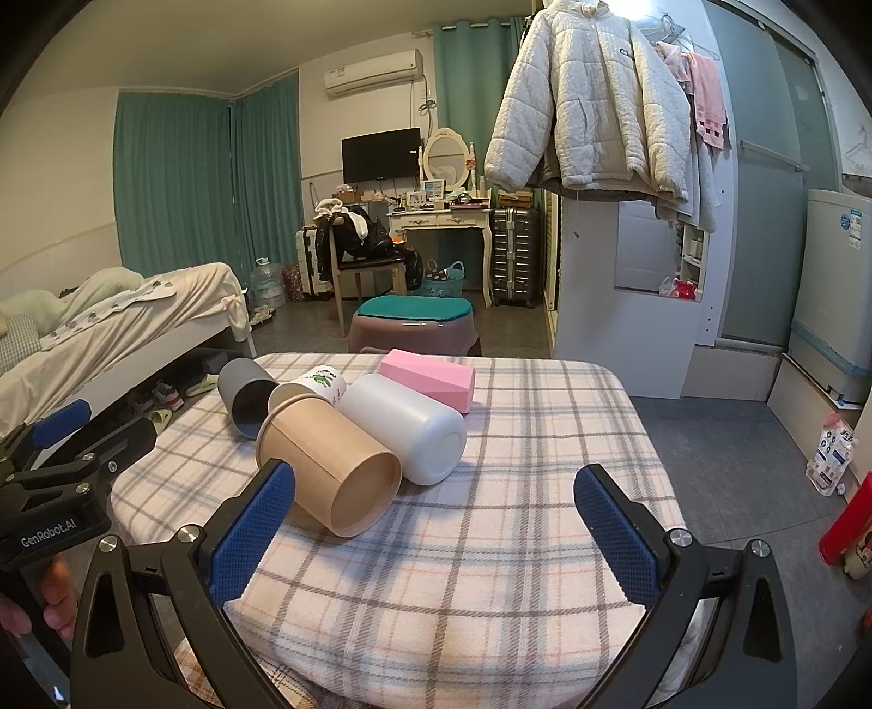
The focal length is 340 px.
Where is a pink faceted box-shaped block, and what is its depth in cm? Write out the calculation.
Position in the image: (431, 382)
Edge pixels: (388, 353), (473, 393)
Span in pixels = √((473 - 388)² + (393 - 353)²) = 94 px
Physical span ≈ 10.3 cm
Distance = focal length × physical span / span in pixels = 340 × 10.3 / 94 = 37.3 cm
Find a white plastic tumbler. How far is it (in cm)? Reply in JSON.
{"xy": [404, 426], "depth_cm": 25.3}
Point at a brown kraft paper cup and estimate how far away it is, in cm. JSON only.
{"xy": [333, 475], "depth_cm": 19.6}
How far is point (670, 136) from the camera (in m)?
0.598
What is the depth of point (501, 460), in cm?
29.9
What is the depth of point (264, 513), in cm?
8.3
